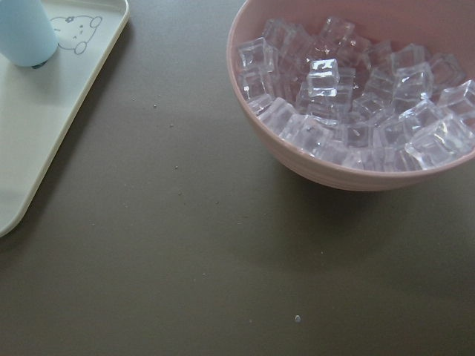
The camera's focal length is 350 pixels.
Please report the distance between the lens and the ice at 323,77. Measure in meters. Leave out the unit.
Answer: 0.274
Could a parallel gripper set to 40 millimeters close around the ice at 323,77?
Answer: yes
